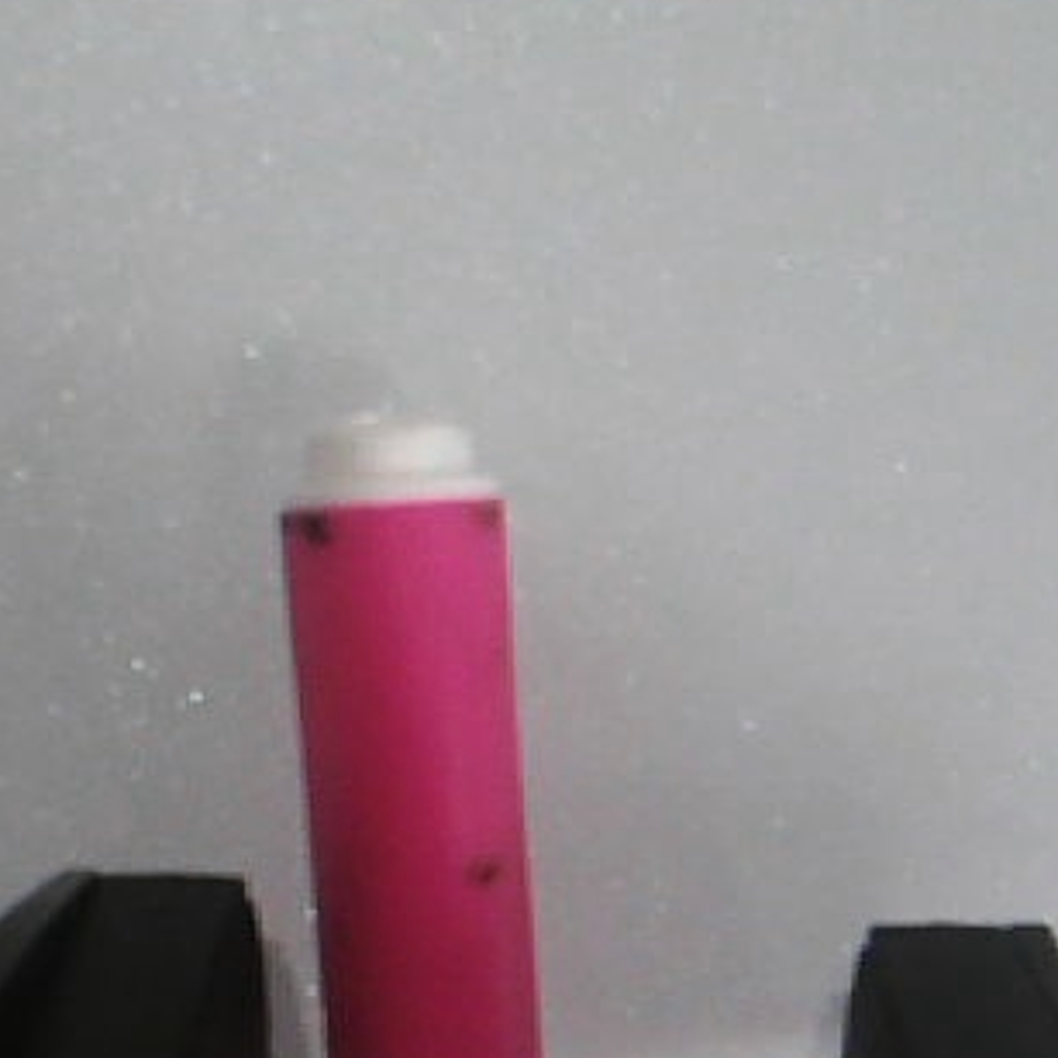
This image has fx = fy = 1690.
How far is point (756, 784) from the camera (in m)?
0.131
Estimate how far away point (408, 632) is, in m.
0.110
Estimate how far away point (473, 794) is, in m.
0.113
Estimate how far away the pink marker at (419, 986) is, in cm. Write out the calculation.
True size ≈ 1.5 cm
Edges: (321, 993), (537, 979)
Size in the image = √((537 − 321)² + (993 − 979)²) = 216 px
Depth = focal length × true size ÷ size in the image = 1690 × 1.5 ÷ 216 = 11.7 cm
